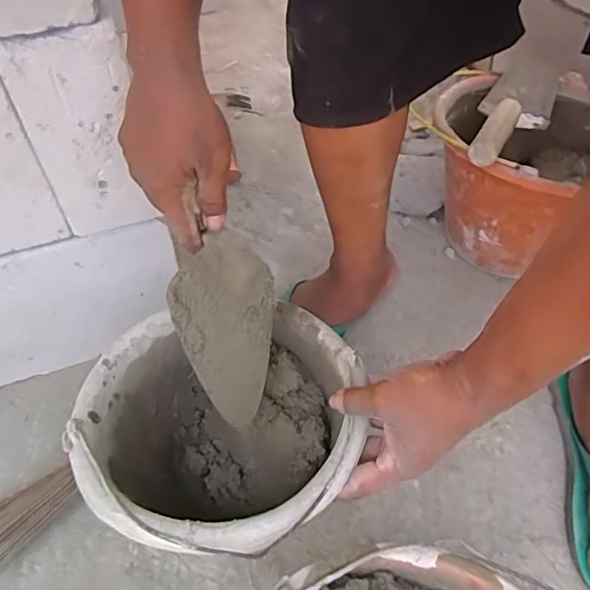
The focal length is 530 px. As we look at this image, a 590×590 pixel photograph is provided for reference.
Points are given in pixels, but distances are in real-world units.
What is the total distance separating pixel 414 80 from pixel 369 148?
7.4 cm

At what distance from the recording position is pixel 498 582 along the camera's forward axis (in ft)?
1.22

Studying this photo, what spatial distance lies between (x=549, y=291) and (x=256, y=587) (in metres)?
0.41

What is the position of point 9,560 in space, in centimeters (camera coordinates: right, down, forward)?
(-28.5, 26.6, 53.1)

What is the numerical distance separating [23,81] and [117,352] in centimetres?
25.0

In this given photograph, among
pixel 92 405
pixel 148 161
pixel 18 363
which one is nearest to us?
pixel 148 161

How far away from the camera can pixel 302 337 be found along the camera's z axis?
1.778 ft

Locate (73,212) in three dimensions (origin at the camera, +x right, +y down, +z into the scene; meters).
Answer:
(-0.224, -0.083, 0.539)

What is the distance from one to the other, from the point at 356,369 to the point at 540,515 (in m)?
0.27

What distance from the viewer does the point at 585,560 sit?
1.710 ft

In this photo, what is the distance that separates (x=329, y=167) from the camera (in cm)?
55.9

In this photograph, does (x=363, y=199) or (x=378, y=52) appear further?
(x=363, y=199)

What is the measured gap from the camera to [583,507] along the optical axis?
1.802ft

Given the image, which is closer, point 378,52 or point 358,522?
point 378,52

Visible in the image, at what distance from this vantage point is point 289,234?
84.7 centimetres

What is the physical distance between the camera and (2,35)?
1.363 feet

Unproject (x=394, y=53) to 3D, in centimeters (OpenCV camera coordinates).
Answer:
(8.6, -21.0, 46.2)

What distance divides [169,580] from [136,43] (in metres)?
0.49

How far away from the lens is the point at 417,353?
676 mm

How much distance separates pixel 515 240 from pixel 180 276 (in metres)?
0.46

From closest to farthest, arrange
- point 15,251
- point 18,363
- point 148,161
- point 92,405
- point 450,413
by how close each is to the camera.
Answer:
point 450,413
point 148,161
point 92,405
point 15,251
point 18,363

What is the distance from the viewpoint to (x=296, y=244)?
83.3cm

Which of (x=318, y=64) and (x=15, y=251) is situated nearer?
(x=318, y=64)
